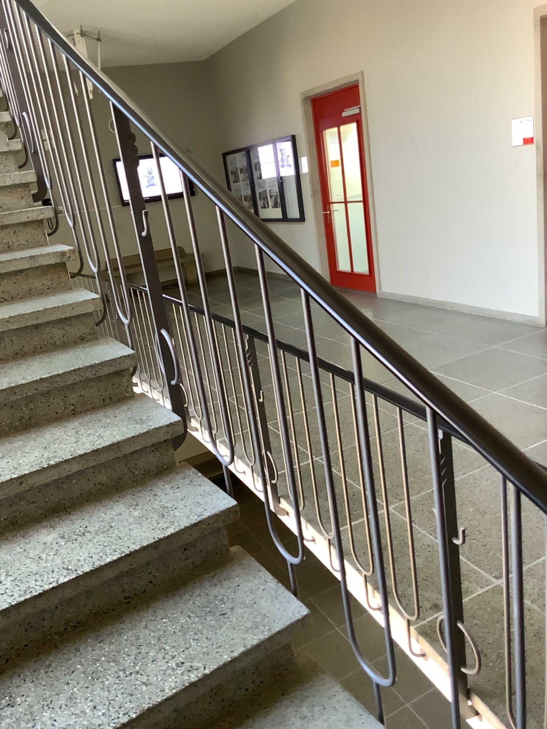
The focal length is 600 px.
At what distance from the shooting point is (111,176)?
1.85 meters

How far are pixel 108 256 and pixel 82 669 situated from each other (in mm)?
1282

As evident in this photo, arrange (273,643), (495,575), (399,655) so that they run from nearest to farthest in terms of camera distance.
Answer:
(273,643), (495,575), (399,655)

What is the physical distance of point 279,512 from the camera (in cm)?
310

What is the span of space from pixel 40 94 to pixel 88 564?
1.75 meters

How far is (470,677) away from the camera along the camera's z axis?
6.02 feet

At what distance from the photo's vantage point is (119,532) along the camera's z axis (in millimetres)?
1538

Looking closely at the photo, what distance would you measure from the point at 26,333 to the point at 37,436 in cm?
46

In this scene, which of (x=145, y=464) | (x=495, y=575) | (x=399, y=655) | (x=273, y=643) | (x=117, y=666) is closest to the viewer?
(x=117, y=666)

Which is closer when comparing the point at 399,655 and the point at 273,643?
the point at 273,643

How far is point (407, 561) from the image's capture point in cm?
200

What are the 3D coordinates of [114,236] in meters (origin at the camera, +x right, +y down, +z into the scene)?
(-0.52, -0.39, 1.97)

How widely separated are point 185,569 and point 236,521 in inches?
7.1

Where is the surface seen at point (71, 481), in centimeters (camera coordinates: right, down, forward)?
(-56, 35, 168)

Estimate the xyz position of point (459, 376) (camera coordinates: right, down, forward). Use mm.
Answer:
(1331, 139, 4312)

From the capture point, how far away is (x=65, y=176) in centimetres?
235

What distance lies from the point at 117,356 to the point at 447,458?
1086 millimetres

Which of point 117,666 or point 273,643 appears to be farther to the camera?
point 273,643

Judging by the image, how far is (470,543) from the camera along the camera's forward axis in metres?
1.65

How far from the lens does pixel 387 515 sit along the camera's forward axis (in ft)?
6.68

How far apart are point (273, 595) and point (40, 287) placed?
61.1 inches

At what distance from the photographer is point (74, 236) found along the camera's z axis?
2.45 metres

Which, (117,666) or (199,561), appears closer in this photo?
(117,666)
